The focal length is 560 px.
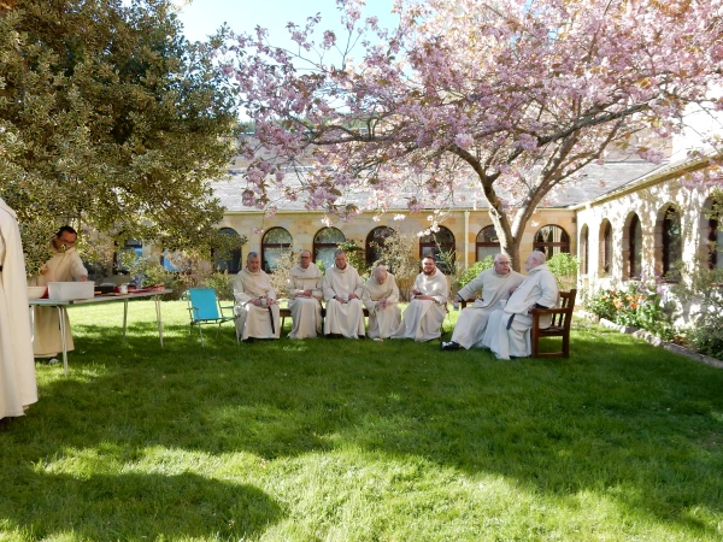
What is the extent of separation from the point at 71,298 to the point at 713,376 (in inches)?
292

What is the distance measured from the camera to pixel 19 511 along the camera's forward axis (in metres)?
3.09

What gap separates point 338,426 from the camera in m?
4.55

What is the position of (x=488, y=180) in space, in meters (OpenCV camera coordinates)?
(2.29, -1.64, 10.03)

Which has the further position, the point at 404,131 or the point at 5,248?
the point at 404,131

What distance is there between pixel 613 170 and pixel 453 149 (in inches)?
578

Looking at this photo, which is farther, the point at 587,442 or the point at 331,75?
the point at 331,75

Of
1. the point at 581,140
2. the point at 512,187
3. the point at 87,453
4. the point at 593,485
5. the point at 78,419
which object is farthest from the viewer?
the point at 512,187

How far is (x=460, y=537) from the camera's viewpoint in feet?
9.25

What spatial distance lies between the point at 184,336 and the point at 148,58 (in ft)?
15.3

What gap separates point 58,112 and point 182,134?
1.78m

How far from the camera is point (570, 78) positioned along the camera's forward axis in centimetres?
716

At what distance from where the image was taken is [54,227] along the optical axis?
7.02m

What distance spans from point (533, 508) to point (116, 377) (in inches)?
202

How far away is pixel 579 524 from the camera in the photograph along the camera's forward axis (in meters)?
2.92

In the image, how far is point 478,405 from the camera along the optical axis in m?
5.21

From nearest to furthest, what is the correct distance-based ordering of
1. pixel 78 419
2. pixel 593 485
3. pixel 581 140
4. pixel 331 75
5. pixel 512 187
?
1. pixel 593 485
2. pixel 78 419
3. pixel 331 75
4. pixel 581 140
5. pixel 512 187

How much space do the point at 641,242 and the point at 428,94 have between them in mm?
7550

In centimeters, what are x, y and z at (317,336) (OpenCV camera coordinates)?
(-80, 119, 1009)

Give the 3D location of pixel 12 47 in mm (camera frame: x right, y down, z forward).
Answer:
(-4085, -2617, 6512)

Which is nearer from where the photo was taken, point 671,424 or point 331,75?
point 671,424

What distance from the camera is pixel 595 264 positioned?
15508mm

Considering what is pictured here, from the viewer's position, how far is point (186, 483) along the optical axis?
3.45 metres
